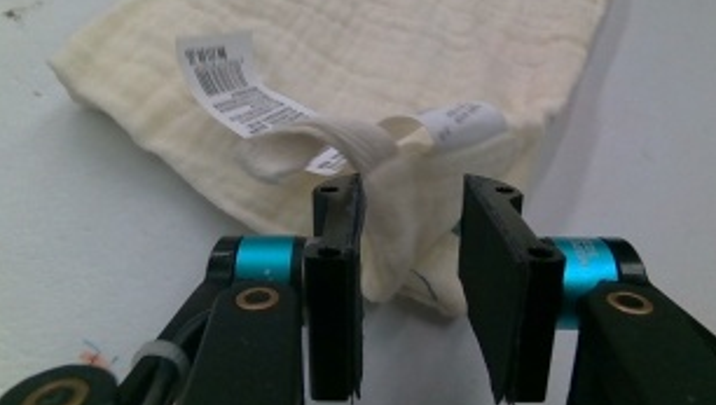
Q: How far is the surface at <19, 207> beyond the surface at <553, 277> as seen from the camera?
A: Estimated 66 mm.
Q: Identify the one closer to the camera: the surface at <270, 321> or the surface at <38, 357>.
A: The closer one is the surface at <270, 321>.
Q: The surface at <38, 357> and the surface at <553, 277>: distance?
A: Around 113 mm.
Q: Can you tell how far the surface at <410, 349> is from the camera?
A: Its depth is about 123 mm.
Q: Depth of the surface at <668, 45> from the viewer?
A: Around 196 mm.
